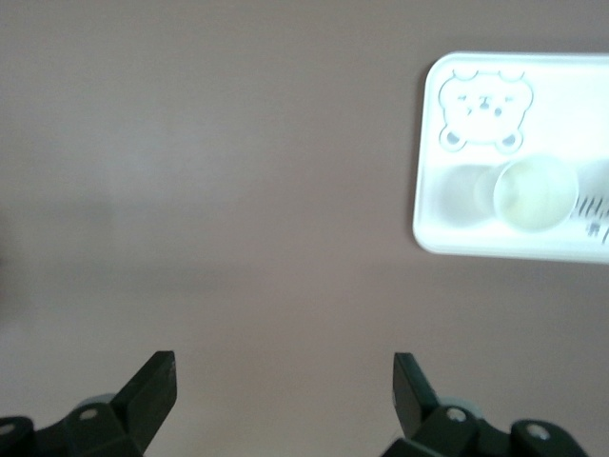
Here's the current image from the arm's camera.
need the TCP aimed at the cup seen at (529, 192), camera frame up or down? Reply in plain English.
The gripper, to aim squarely at the cup seen at (529, 192), must move in the image up.
Give the fingertip-relative position of the tray seen at (544, 102), gripper frame. A rough figure will do. Reply in plain English.
Seen from the gripper's frame, the fingertips reach the tray seen at (544, 102) by moving 27 cm right, 18 cm up and 26 cm forward.
right shift needed to reach the cup seen at (529, 192)?
yep
What forward advance puts the fingertips level with the cup seen at (529, 192)? A rough figure will do. Reply in plain English.
The remaining forward travel before the fingers are even with the cup seen at (529, 192) is 25 cm.
